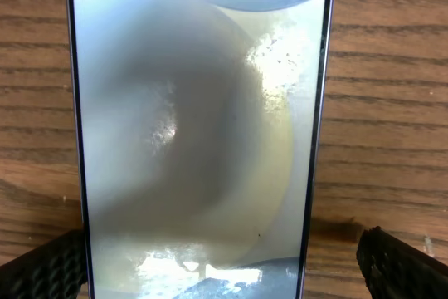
**Is the robot's tool lined up with the phone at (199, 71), allowing 1 inch of error? (Y/N)**
N

